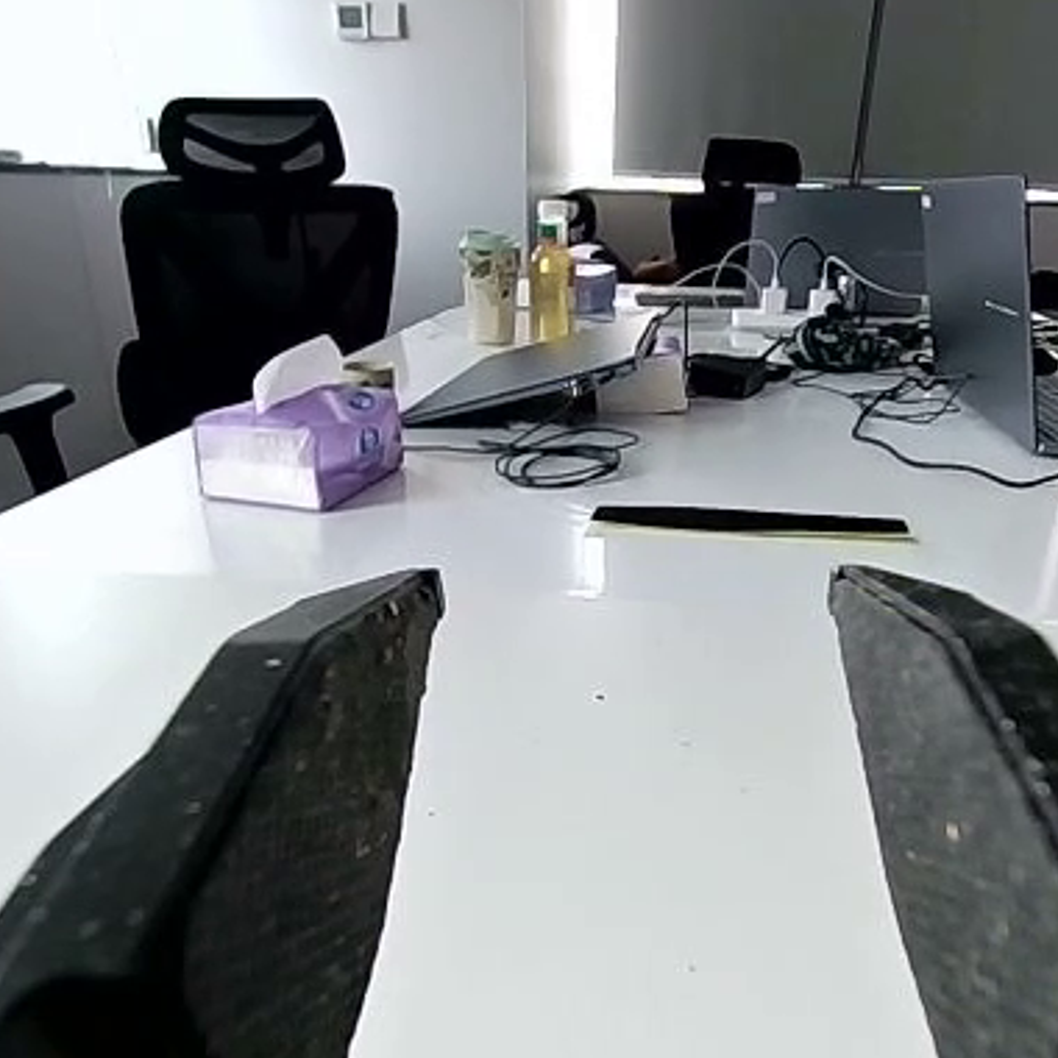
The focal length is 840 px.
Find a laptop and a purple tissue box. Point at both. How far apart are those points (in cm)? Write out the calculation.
Laptop: at (995, 307), depth ≈ 78.1 cm
Purple tissue box: at (321, 446), depth ≈ 58.1 cm
Gap across the image ≈ 57.3 cm
Depth gap = 78.1 − 58.1 = 20.0 cm
Distance = √(gap across the image² + depth gap²) = √(57.3² + 20.0²) = 60.7 cm
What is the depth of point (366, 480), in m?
0.626
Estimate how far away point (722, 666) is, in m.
0.408
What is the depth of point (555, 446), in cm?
71.6
